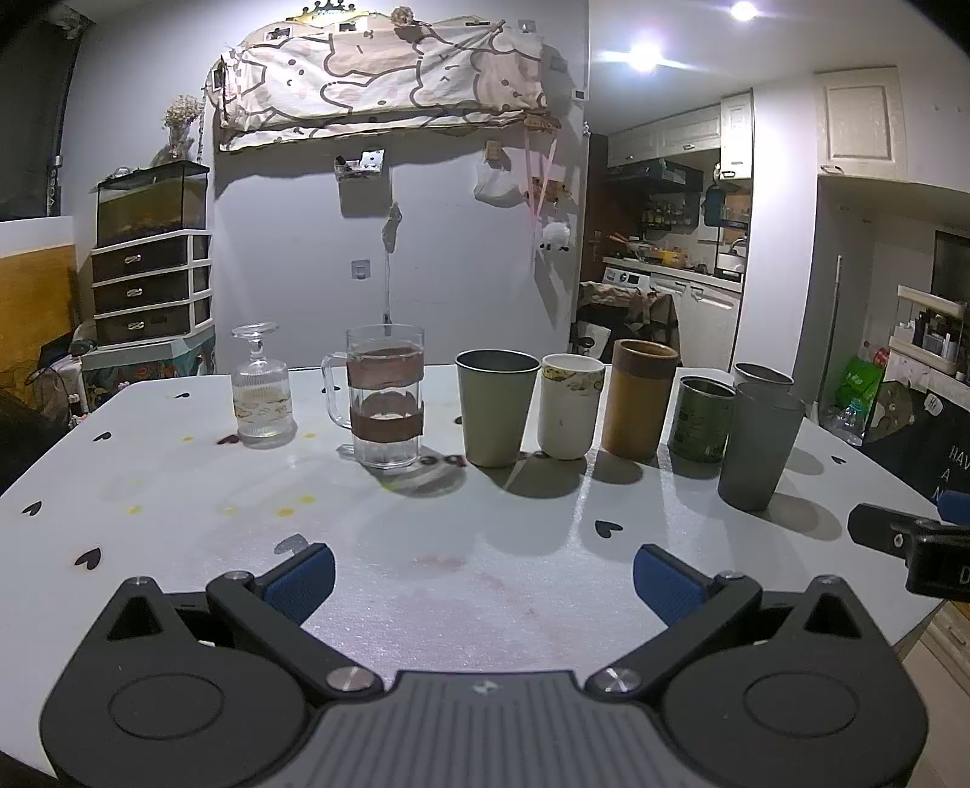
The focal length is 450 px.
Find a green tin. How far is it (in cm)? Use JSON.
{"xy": [704, 419], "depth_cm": 46.4}
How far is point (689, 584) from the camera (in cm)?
10.4
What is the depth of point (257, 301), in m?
1.177
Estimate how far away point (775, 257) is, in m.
1.593
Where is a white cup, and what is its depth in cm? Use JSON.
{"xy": [570, 407], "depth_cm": 43.4}
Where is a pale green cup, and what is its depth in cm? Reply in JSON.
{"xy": [498, 416], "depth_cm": 42.1}
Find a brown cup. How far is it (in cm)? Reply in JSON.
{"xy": [640, 397], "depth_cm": 45.1}
